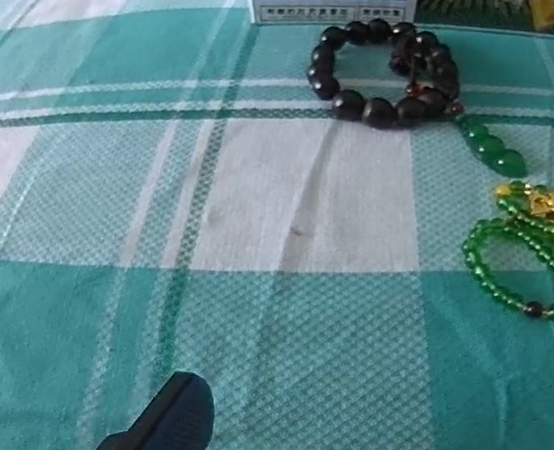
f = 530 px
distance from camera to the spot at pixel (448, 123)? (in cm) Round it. 21 centimetres
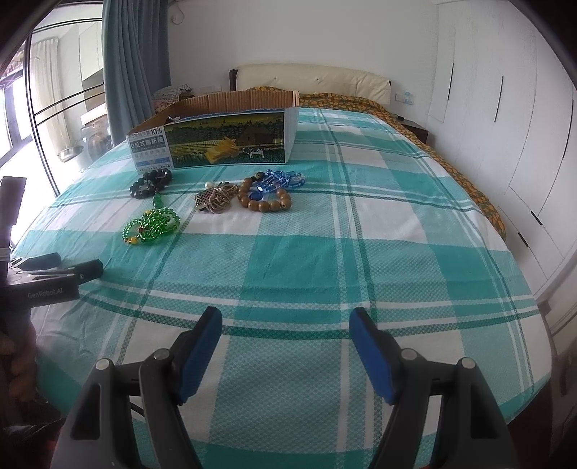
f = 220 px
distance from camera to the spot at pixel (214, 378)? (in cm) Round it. 11 centimetres
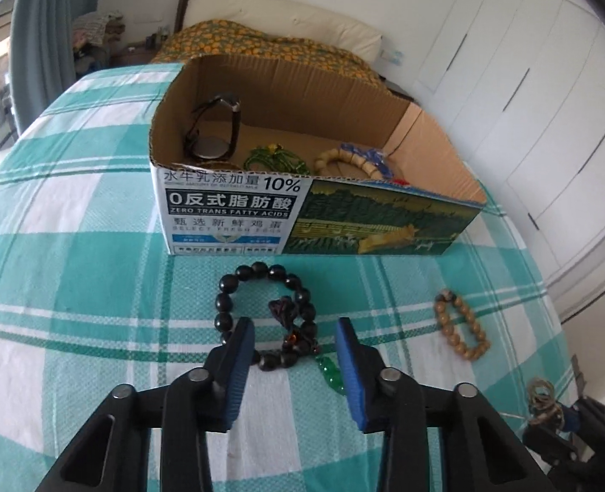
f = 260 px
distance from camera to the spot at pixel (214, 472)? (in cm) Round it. 10 centimetres
